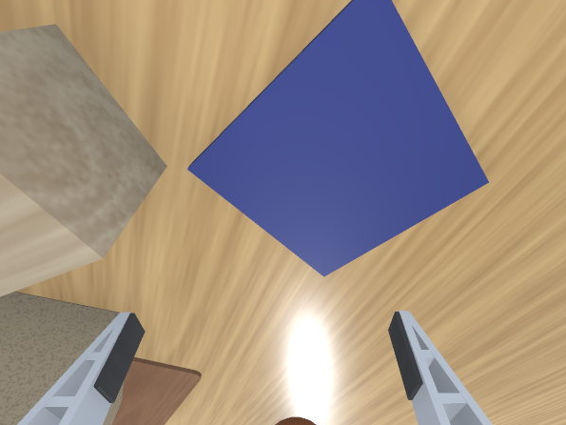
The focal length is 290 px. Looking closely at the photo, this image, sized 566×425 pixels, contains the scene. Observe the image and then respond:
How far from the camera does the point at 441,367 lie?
8.7 cm

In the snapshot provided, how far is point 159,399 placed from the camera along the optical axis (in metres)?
0.232

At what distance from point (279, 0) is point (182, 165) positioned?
0.061 m

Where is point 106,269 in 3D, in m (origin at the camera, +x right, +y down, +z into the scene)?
(-0.085, 0.028, 0.143)

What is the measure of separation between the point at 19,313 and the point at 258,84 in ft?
0.512

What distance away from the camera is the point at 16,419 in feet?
0.374

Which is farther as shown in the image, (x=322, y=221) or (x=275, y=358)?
(x=275, y=358)

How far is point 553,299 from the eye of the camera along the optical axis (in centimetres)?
15.3

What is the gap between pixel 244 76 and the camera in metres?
0.090

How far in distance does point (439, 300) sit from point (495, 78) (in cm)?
11.4

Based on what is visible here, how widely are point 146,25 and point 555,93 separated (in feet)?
0.411

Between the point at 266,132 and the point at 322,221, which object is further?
the point at 322,221

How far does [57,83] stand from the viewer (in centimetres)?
7.7

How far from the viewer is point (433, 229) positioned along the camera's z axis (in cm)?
12.4

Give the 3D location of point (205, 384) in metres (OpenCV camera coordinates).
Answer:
(-0.059, 0.133, 0.220)

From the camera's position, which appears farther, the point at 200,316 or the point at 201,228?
the point at 200,316

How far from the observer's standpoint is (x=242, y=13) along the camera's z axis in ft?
0.264
